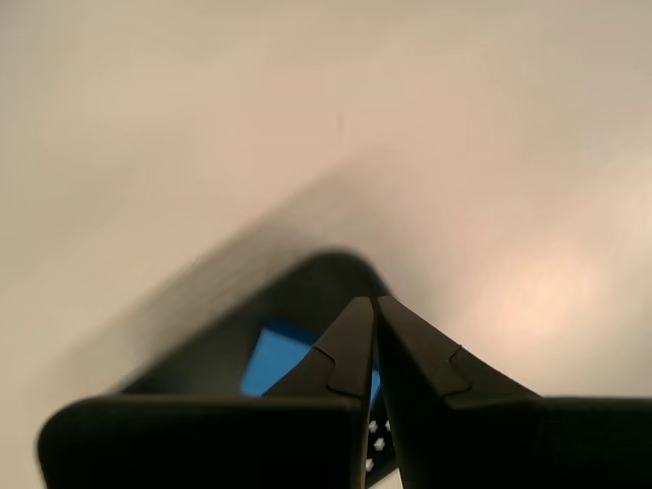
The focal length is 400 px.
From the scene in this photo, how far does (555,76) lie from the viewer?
0.300 meters

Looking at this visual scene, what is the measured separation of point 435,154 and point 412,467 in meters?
0.253

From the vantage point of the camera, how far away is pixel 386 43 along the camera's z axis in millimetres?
285

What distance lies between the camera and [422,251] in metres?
0.287

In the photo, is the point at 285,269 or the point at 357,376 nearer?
the point at 357,376

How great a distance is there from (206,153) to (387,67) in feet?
0.464

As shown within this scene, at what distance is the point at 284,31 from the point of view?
0.276 meters

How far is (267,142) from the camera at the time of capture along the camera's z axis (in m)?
0.274

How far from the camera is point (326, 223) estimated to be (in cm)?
27.8

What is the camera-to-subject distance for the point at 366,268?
11.06 inches

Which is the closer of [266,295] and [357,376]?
[357,376]

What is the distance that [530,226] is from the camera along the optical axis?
0.306 metres

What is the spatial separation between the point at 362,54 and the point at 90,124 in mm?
189

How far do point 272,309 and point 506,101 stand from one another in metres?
0.231

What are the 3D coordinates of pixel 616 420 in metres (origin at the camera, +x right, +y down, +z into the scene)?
(0.024, 0.015, 0.033)

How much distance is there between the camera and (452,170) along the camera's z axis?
11.67 inches

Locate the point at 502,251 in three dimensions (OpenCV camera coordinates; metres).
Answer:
(0.134, 0.006, 0.302)

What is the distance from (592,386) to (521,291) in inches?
3.55

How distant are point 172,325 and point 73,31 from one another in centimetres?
20.2

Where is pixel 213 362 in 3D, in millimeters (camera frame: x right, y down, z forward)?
(-75, 79, 266)

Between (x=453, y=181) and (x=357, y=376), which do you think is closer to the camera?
(x=357, y=376)
